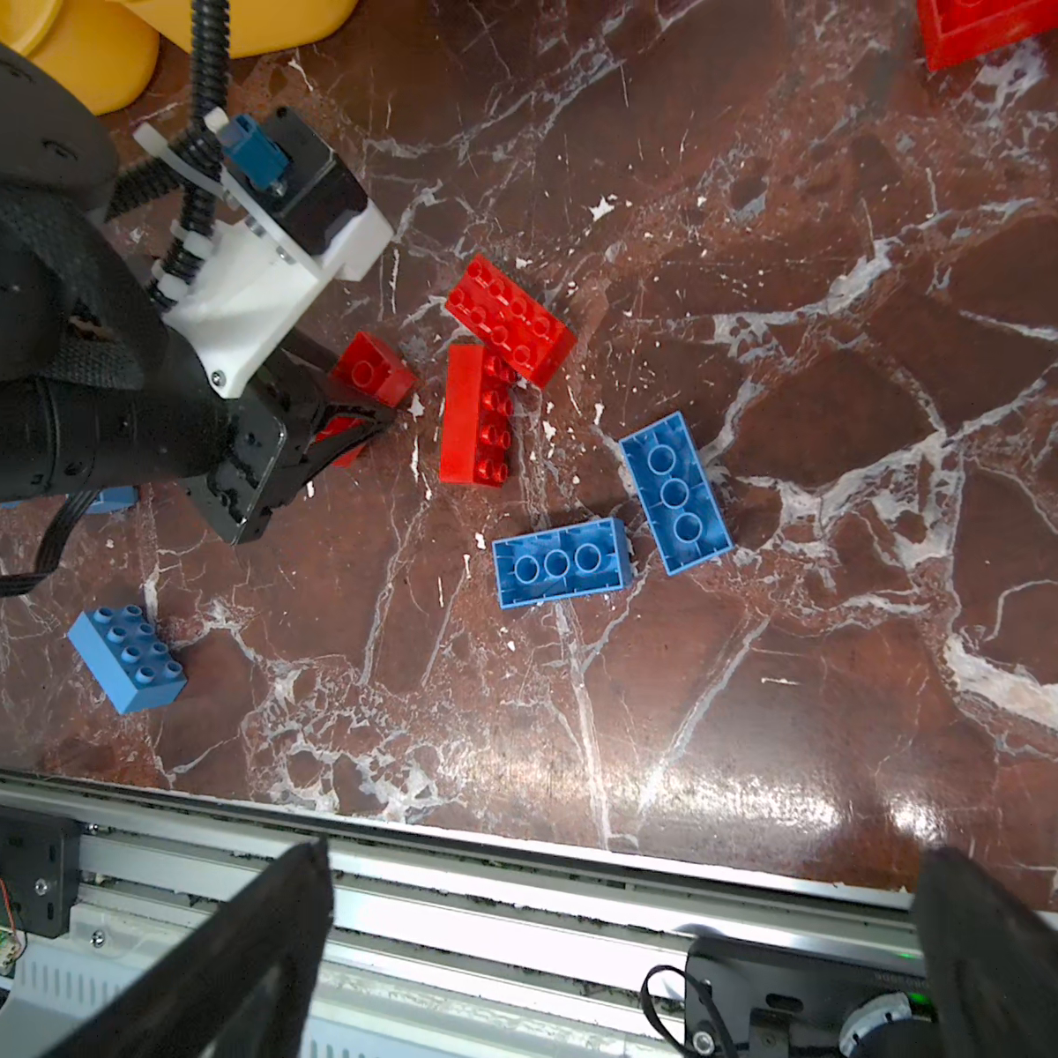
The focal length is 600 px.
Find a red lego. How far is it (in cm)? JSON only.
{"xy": [492, 306], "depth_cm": 30.5}
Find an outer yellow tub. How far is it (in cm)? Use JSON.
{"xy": [263, 34], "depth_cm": 34.5}
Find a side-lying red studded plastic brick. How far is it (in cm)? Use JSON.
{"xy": [368, 368], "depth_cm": 31.6}
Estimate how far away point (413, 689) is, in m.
0.33
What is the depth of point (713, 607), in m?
0.29
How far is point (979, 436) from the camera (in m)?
0.26
